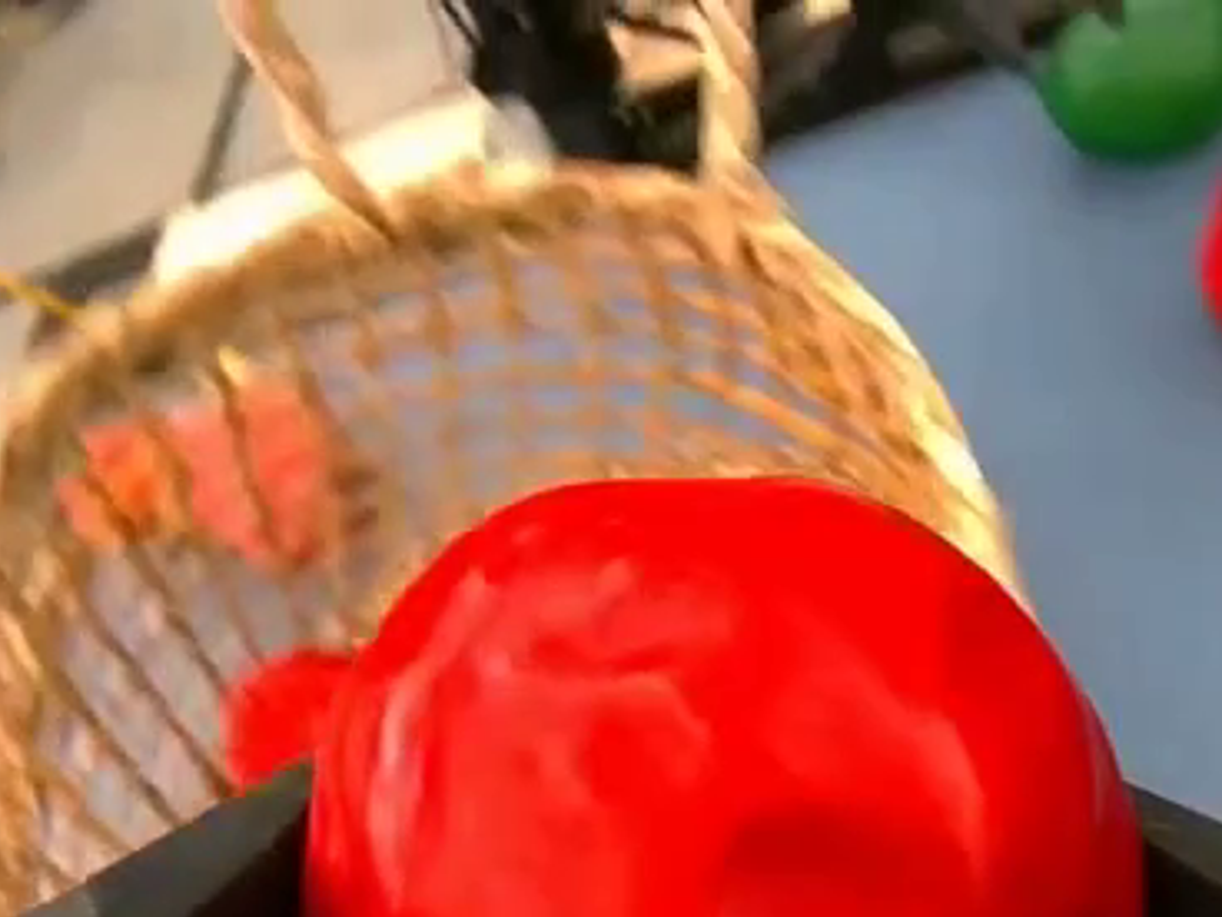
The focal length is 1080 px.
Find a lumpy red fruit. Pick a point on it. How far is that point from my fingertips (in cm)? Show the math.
Where the fingertips would meet: pixel (698, 797), depth ~ 11.0 cm
Lumpy red fruit: pixel (718, 875), depth ~ 6.7 cm
Forward = object depth - fingertip depth = 6.7 - 11.0 = -4.3 cm
Right of the fingertips ~ -0.3 cm
Down from the fingertips ~ -0.2 cm
Distance = sqrt(forward**2 + right**2 + down**2) = sqrt((-4.3)**2 + (-0.3)**2 + (-0.2)**2) = 4.3 cm
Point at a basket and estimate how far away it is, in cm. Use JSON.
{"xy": [499, 333], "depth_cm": 38.2}
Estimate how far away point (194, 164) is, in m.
2.95
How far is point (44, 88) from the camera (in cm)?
378.6
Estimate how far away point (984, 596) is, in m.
0.08
